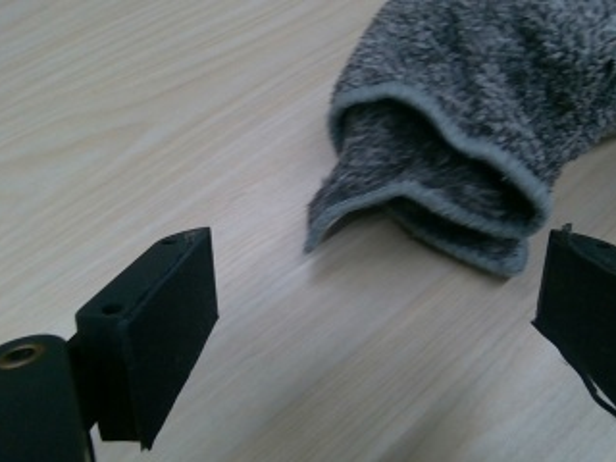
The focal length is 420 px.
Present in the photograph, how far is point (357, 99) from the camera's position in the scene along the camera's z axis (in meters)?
0.128

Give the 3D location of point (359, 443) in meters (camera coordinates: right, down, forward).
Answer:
(0.015, 0.060, 0.116)

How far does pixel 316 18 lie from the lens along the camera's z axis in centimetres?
22.1

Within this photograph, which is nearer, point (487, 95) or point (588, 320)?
point (588, 320)

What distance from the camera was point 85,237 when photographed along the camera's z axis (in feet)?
0.523

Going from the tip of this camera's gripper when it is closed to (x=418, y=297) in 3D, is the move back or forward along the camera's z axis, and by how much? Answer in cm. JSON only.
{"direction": "forward", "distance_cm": 2.5}

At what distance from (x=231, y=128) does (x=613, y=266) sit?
151 mm

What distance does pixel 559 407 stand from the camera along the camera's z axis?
115 mm

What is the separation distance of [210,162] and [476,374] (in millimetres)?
126

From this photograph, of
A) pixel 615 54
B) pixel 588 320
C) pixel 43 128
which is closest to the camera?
pixel 588 320

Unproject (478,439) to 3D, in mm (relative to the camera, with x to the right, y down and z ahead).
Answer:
(48, 59, 113)

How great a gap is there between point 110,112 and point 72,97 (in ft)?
0.078

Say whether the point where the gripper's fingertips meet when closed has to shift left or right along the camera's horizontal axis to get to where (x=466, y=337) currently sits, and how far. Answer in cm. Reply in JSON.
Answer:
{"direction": "right", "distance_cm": 3.1}

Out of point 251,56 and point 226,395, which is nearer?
point 226,395

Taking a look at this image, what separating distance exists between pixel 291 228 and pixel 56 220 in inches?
3.53

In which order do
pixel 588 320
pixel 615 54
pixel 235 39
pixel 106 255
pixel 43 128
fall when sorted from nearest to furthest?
pixel 588 320 < pixel 615 54 < pixel 106 255 < pixel 43 128 < pixel 235 39

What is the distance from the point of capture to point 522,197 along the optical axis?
125 mm

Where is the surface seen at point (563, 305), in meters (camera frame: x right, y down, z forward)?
(0.053, 0.015, 0.082)

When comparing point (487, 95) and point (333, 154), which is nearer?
point (487, 95)

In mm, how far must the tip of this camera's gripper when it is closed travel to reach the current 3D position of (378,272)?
33

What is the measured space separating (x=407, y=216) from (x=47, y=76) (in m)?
0.186

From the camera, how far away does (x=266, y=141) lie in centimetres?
17.8

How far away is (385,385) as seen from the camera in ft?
0.404

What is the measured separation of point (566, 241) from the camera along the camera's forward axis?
0.268ft

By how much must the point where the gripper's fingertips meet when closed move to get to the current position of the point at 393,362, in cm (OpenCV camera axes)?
(0.7, 3.4, 1.5)

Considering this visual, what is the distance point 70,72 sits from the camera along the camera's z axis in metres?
0.210

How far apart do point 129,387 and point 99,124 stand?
0.156m
